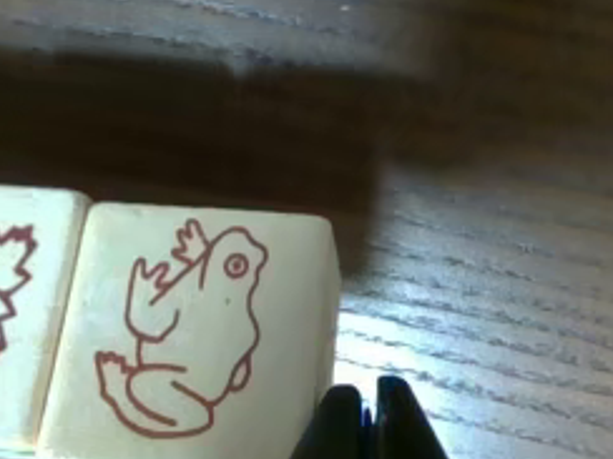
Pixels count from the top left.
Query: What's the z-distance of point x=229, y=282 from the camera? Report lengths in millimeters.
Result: 96 millimeters
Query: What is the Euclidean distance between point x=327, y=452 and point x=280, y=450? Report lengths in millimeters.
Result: 15 millimeters
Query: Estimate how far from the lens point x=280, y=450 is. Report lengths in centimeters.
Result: 9.1 centimeters
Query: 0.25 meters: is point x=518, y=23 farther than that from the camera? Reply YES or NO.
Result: NO
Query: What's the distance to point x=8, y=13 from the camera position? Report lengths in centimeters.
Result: 12.5 centimeters
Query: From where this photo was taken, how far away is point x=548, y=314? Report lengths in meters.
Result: 0.127 meters
